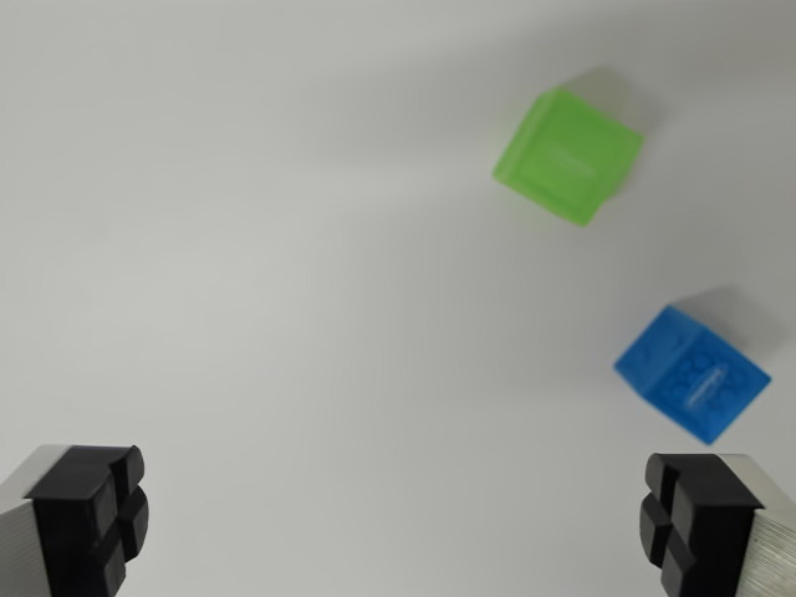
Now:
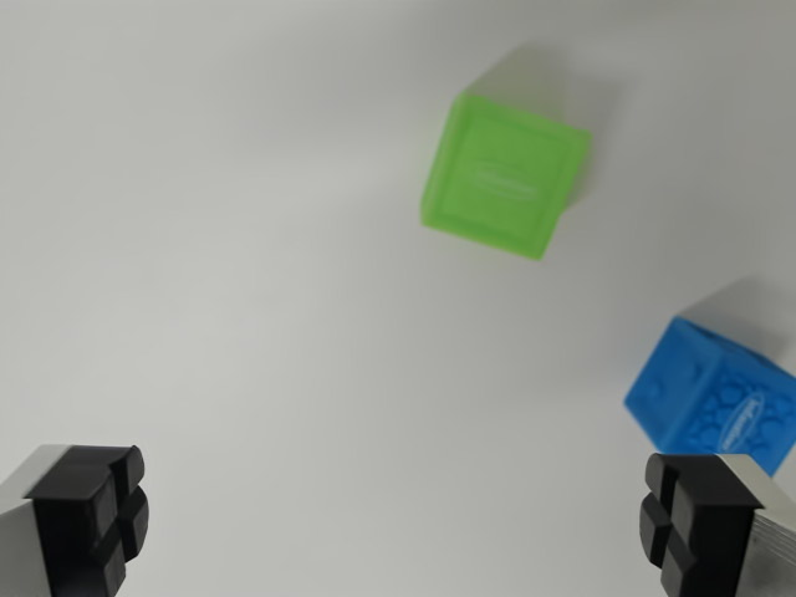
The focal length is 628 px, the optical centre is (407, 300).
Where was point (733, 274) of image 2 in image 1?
[718, 280]
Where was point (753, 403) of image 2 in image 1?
[717, 372]
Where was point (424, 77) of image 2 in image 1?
[519, 74]
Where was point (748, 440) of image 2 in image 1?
[708, 401]
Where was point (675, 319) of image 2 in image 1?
[667, 307]
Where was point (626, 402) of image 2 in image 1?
[616, 366]
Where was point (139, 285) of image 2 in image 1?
[254, 187]
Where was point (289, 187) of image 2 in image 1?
[393, 135]
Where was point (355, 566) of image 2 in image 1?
[367, 459]
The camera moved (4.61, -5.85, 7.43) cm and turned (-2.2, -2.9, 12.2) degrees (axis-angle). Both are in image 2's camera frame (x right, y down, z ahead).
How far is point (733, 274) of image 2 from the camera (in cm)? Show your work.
Match in image 1: (718, 280)
Lens distortion: small
With the camera's turn undone = (718, 280) rotated by (2.2, 2.9, -12.2) degrees = (745, 184)
Shift in y = 184 - 274 = -90 px
Pixels from centre = 184 - 300 = -116 px
Depth = (focal length * move down - pixels from centre * move ahead) / shift = (628 * (-5.85) - (-116) * 7.43) / (-90) = (-3673.8 - (-861.88)) / (-90) = -2811.92 / (-90) = 31.2 cm
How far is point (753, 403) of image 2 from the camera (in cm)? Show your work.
Match in image 1: (717, 372)
Lens distortion: small
With the camera's turn undone = (717, 372) rotated by (2.2, 2.9, -12.2) degrees = (763, 277)
Shift in y = 277 - 403 = -126 px
Pixels from centre = 277 - 300 = -23 px
Depth = (focal length * move down - pixels from centre * move ahead) / shift = (628 * (-5.85) - (-23) * 7.43) / (-126) = (-3673.8 - (-170.89)) / (-126) = -3502.91 / (-126) = 27.8 cm
